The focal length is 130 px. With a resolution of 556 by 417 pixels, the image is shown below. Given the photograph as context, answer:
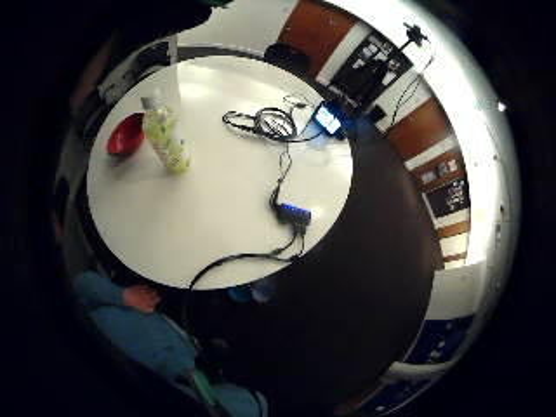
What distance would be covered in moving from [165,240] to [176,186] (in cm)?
12.7

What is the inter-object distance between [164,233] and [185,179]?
136mm

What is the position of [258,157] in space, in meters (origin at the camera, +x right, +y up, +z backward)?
(-0.072, 0.129, -0.374)

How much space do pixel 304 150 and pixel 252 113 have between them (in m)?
0.23

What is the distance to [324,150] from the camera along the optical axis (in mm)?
480

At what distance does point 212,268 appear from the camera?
23.8 cm

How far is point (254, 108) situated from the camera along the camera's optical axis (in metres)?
0.43

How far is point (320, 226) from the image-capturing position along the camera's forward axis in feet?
1.19

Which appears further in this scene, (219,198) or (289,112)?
(289,112)

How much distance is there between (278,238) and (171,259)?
25.5cm

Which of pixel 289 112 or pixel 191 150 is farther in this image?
pixel 289 112

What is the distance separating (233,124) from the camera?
0.35 metres

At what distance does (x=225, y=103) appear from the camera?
0.39m

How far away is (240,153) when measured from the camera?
35.4 cm

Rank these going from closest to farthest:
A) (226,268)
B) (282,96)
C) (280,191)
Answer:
(226,268) < (280,191) < (282,96)

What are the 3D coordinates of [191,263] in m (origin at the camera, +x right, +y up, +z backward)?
(-0.190, -0.131, -0.224)

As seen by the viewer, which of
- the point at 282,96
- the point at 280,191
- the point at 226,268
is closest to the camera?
the point at 226,268

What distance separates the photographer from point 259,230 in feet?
1.01

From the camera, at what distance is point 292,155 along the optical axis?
0.42m

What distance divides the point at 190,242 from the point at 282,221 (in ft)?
0.73

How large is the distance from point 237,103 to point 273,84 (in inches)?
12.20

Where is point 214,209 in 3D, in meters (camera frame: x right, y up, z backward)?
(-0.155, -0.020, -0.281)
